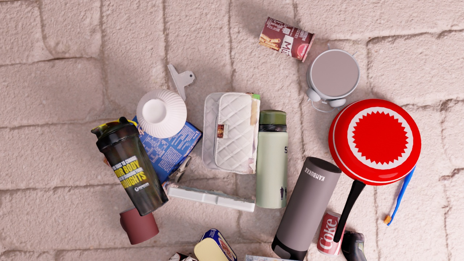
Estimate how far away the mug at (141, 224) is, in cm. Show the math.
Endpoints: (132, 208), (146, 240)
True size ≈ 8.9 cm
Size in the image = sqrt((146 - 132)^2 + (240 - 208)^2) = 35 px
Focal length ≈ 330 px
Depth = focal length * true size / size in the image = 330 * 8.9 / 35 = 83.9 cm
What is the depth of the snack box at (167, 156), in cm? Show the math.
Endpoints: (149, 158), (202, 132)
True size ≈ 14.7 cm
Size in the image = sqrt((202 - 149)^2 + (158 - 132)^2) = 59 px
Depth = focal length * true size / size in the image = 330 * 14.7 / 59 = 82.2 cm
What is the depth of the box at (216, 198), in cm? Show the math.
Endpoints: (166, 188), (255, 206)
True size ≈ 21.3 cm
Size in the image = sqrt((255 - 166)^2 + (206 - 188)^2) = 91 px
Depth = focal length * true size / size in the image = 330 * 21.3 / 91 = 77.2 cm
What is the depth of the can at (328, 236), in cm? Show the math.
Endpoints: (336, 213), (326, 255)
True size ≈ 10.5 cm
Size in the image = sqrt((336 - 326)^2 + (255 - 213)^2) = 43 px
Depth = focal length * true size / size in the image = 330 * 10.5 / 43 = 80.6 cm
